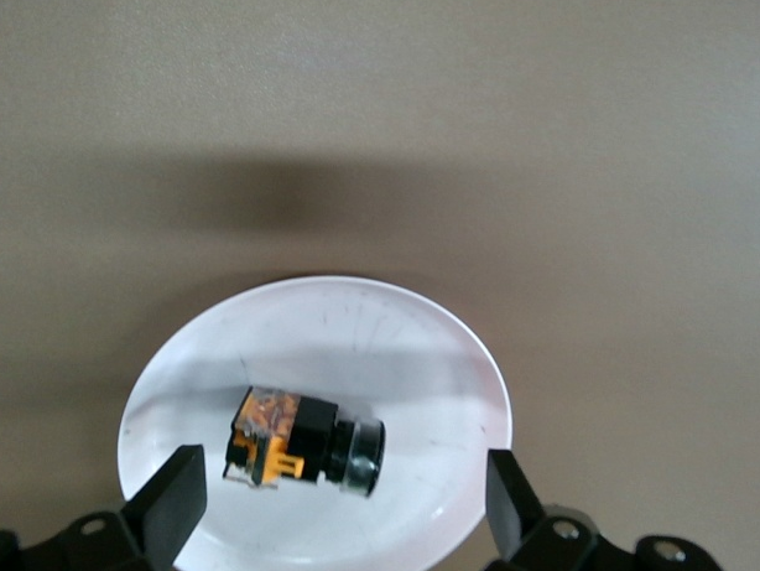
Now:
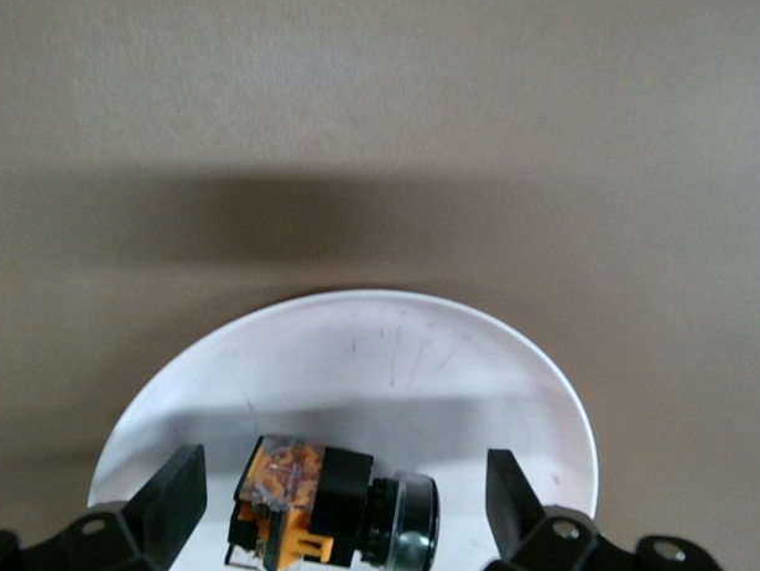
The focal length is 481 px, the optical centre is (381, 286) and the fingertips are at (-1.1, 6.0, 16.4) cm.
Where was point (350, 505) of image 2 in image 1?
[317, 436]
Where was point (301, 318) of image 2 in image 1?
[284, 296]
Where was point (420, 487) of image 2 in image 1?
[371, 427]
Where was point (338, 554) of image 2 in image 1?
[307, 471]
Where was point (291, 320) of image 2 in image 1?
[276, 297]
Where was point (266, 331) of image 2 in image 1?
[257, 305]
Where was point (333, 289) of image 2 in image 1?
[310, 274]
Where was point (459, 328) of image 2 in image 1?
[408, 308]
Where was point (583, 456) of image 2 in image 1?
[502, 409]
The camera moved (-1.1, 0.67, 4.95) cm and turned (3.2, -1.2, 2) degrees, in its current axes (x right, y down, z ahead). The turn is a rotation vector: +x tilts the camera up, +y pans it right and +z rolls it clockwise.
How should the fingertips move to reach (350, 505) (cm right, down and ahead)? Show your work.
Same point in image 1: (317, 436)
Lens distortion: small
Without the rotation = (317, 436) rotated by (-3.2, 1.2, -2) degrees = (332, 468)
Shift in y = 468 − 505 = -37 px
Pixels from centre = 468 − 286 = 182 px
Depth = (focal length × move down − pixels from centre × move ahead) / shift = (481 × 0.67 − 182 × 4.95) / (-37) = (322.27 − 900.9) / (-37) = -578.63 / (-37) = 15.6 cm
Right of the camera = (x − centre x) × depth / focal length = (350 − 381) × 15.6 / 481 = -1.0 cm
Down from the camera = (y − centre y) × depth / focal length = (505 − 286) × 15.6 / 481 = 7.1 cm
From the fingertips = (right, down, depth) − fingertips = (-1.0, 7.1, 15.6) − (-1.1, 6.0, 16.4) = (0.1, 1.1, -0.8) cm
Between the fingers? maybe
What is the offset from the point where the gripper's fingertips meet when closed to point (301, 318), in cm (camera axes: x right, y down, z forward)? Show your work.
Same point in image 1: (284, 296)
Lens distortion: small
Without the rotation = (284, 296) rotated by (-3.2, 1.2, -2) degrees = (295, 326)
Shift in y = 326 − 318 = 8 px, too small to triangulate
Depth by eye ≈ 16.3 cm
Right of the camera = (x − centre x) × depth / focal length = (301 − 381) × 16.3 / 481 = -2.7 cm
Down from the camera = (y − centre y) × depth / focal length = (318 − 286) × 16.3 / 481 = 1.1 cm
From the fingertips = (right, down, depth) − fingertips = (-2.7, 1.1, 16.3) − (-1.1, 6.0, 16.4) = (-1.6, -4.9, -0.1) cm
Between the fingers? no
